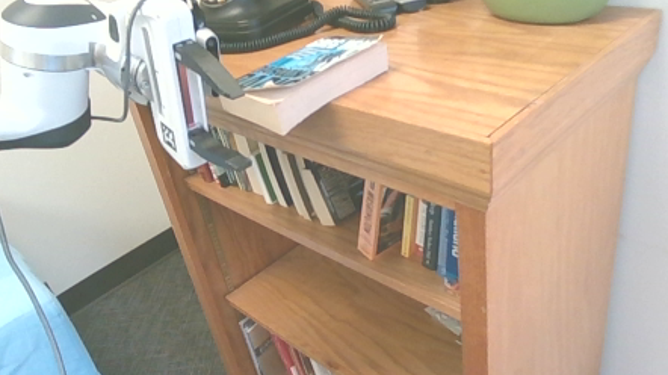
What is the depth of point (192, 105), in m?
0.680
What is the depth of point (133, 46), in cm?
65.6
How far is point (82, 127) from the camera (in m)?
0.737
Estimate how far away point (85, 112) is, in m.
0.736
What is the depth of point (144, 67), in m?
0.672
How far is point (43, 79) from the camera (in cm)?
67.4
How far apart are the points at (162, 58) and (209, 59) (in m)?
0.059
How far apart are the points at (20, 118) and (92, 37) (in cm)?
12.5
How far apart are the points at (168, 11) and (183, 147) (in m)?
0.161
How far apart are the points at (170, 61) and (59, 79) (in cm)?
15.3
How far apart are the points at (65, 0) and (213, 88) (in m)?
0.240
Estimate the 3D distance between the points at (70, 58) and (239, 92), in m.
0.235
